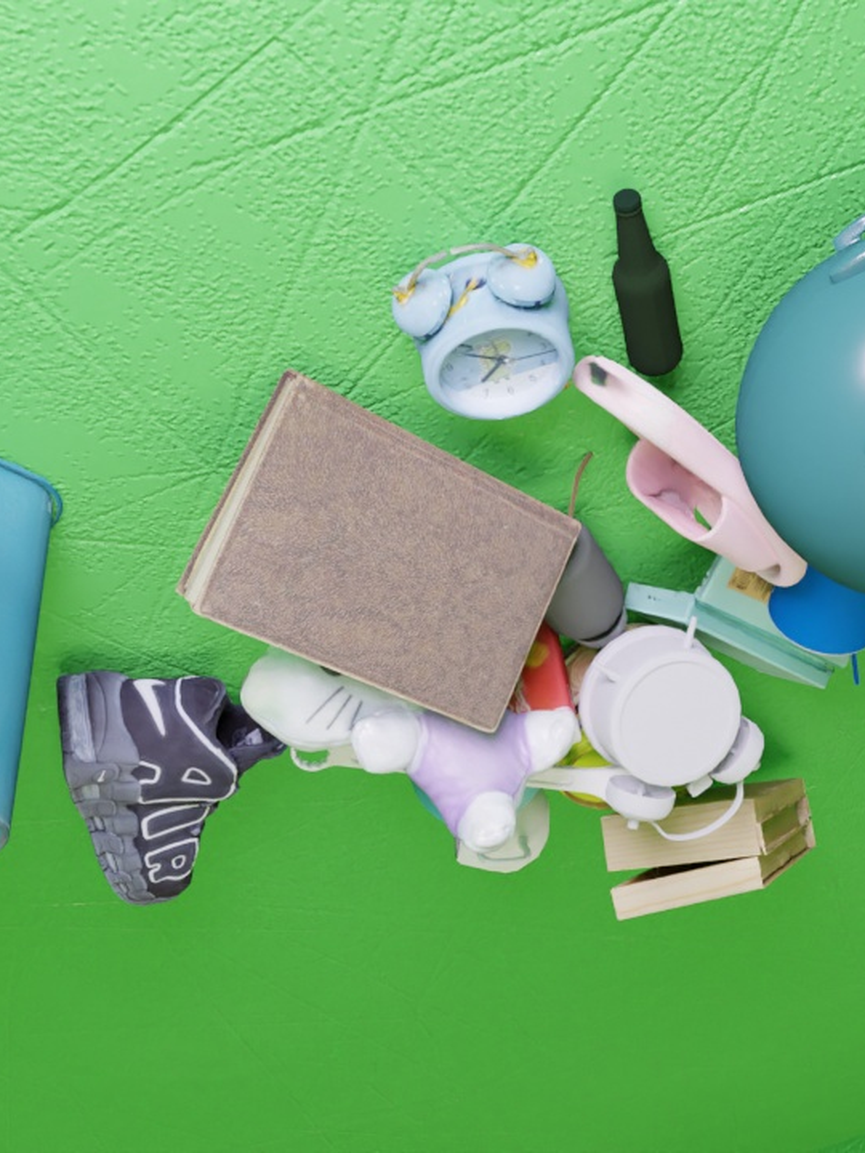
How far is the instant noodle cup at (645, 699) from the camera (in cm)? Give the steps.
Opposite edges: (654, 625), (654, 792)
Actual span parallel to the image plane ≈ 12.9 cm
Span in pixels = 792 - 625 = 167 px
Focal length ≈ 1470 px
Depth = focal length * actual span / span in pixels = 1470 * 12.9 / 167 = 113.6 cm
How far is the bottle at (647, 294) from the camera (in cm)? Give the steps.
Opposite edges: (623, 189), (661, 376)
Actual span parallel to the image plane ≈ 10.3 cm
Span in pixels = sqrt((661 - 623)^2 + (376 - 189)^2) = 191 px
Depth = focal length * actual span / span in pixels = 1470 * 10.3 / 191 = 79.3 cm
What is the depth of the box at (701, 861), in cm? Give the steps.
Opposite edges: (607, 869), (813, 823)
Actual span parallel to the image plane ≈ 17.8 cm
Span in pixels = sqrt((813 - 607)^2 + (869 - 823)^2) = 211 px
Depth = focal length * actual span / span in pixels = 1470 * 17.8 / 211 = 124.0 cm
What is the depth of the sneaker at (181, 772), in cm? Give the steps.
Opposite edges: (158, 677), (158, 903)
Actual span parallel to the image plane ≈ 16.8 cm
Span in pixels = 903 - 677 = 226 px
Depth = focal length * actual span / span in pixels = 1470 * 16.8 / 226 = 109.3 cm
